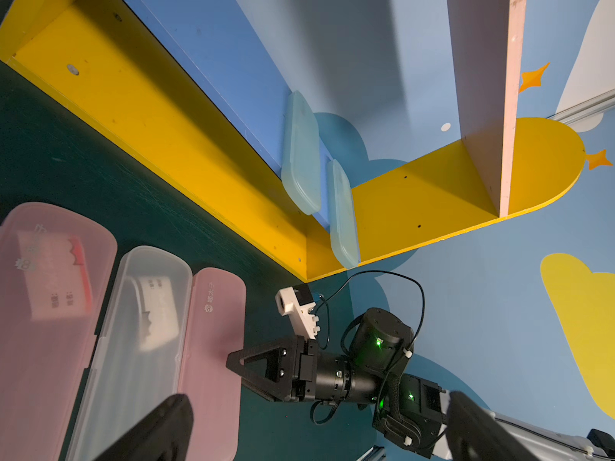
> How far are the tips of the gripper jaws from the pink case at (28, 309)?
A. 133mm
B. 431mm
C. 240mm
C
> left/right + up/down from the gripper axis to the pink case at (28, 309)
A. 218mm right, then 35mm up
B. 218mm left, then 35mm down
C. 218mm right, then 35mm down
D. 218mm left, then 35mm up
B
